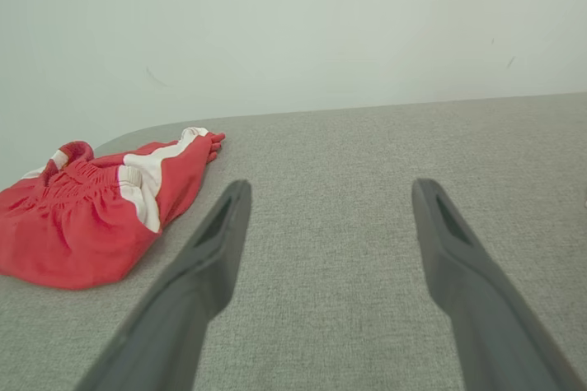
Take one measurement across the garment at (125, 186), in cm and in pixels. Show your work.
Physical span ≈ 21.8 cm
Opposite edges: (7, 274), (204, 129)
Apparent span = √((204 - 7)² + (274 - 129)²) = 245 px
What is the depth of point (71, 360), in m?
0.228
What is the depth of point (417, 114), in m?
0.457
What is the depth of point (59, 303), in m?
0.264
